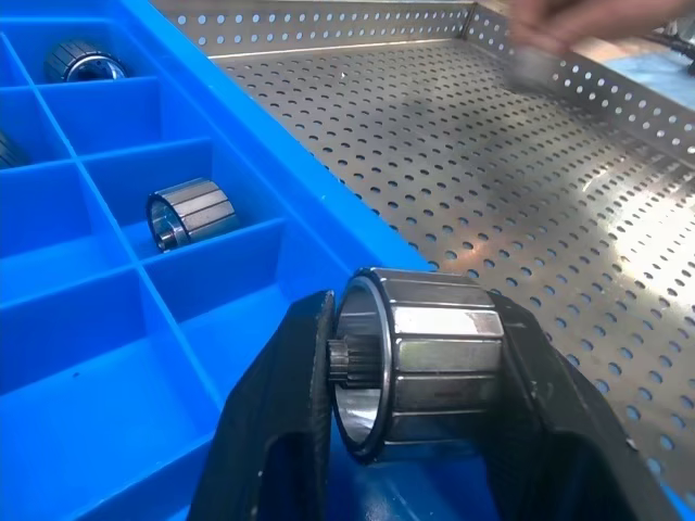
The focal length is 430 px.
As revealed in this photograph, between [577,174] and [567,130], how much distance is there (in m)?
0.082

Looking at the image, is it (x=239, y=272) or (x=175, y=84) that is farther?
(x=175, y=84)

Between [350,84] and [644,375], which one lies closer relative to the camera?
[644,375]

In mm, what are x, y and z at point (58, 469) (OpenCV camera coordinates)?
(-78, 56, 113)

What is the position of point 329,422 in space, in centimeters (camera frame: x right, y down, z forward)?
(-0.3, 2.8, 7.4)

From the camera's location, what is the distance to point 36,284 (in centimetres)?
14.6

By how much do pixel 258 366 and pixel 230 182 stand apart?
11.6 cm

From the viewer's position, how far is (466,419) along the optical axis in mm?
70

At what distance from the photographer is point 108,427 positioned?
0.403 feet

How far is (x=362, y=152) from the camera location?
28.0cm

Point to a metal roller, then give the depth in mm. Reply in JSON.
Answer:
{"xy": [429, 364], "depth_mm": 67}

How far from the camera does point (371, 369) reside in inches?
3.08

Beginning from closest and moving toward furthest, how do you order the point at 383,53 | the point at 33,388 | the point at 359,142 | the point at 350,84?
the point at 33,388 → the point at 359,142 → the point at 350,84 → the point at 383,53

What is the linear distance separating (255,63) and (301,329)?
0.320 metres

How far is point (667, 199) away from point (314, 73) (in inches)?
12.06

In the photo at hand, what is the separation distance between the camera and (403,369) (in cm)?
6.6

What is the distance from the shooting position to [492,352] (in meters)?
0.071

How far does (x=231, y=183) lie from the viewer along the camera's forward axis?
0.169 metres
